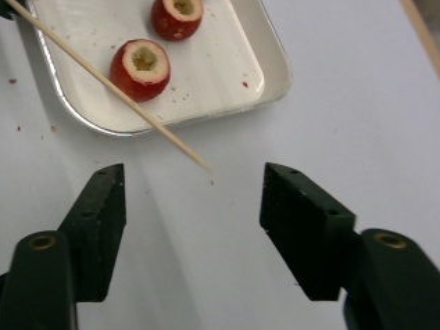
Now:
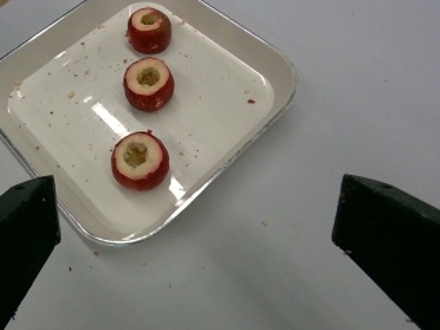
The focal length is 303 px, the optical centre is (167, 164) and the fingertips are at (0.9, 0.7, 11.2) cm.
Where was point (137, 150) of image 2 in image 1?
[143, 58]
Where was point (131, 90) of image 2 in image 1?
[163, 5]
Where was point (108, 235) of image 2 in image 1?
[78, 115]
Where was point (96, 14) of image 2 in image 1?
out of view
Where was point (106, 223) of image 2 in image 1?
[78, 104]
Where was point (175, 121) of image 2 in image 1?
[181, 60]
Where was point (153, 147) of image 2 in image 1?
[162, 63]
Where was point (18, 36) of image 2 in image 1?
out of view
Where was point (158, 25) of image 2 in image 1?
out of view
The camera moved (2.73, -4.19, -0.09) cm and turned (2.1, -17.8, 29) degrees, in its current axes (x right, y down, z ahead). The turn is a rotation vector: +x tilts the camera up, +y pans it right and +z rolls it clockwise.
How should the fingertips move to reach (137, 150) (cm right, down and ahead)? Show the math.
Same point in image 1: (143, 58)
Lens distortion: small
Corrected for the turn = (143, 58) rotated by (-2.1, 17.8, -29) degrees = (188, 71)
Shift in y = 71 - 150 = -79 px
Pixels from centre = 71 - 164 = -93 px
Depth = (focal length · move down - pixels from centre · move ahead) / shift = (303 · (-4.19) - (-93) · (-0.09)) / (-79) = (-1269.57 - 8.37) / (-79) = -1277.94 / (-79) = 16.2 cm
Right of the camera = (x - centre x) · depth / focal length = (137 - 167) · 16.2 / 303 = -1.6 cm
Down from the camera = (y - centre y) · depth / focal length = (150 - 164) · 16.2 / 303 = -0.7 cm
Offset = (right, down, depth) - fingertips = (-1.6, -0.7, 16.2) - (0.9, 0.7, 11.2) = (-2.5, -1.4, 5.0) cm
Would the fingertips close on that exact spot? no
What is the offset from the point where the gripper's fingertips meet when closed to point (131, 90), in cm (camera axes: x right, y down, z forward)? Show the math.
Same point in image 1: (163, 5)
Lens distortion: small
Corrected for the turn = (163, 5) rotated by (-2.1, 17.8, -29) degrees = (180, 16)
Shift in y = 16 - 90 = -74 px
Pixels from centre = 16 - 164 = -148 px
Depth = (focal length · move down - pixels from centre · move ahead) / shift = (303 · (-4.19) - (-148) · (-0.09)) / (-74) = (-1269.57 - 13.32) / (-74) = -1282.89 / (-74) = 17.3 cm
Right of the camera = (x - centre x) · depth / focal length = (131 - 167) · 17.3 / 303 = -2.1 cm
Down from the camera = (y - centre y) · depth / focal length = (90 - 164) · 17.3 / 303 = -4.2 cm
Offset = (right, down, depth) - fingertips = (-2.1, -4.2, 17.3) - (0.9, 0.7, 11.2) = (-3.0, -4.9, 6.1) cm
Would the fingertips close on that exact spot? no
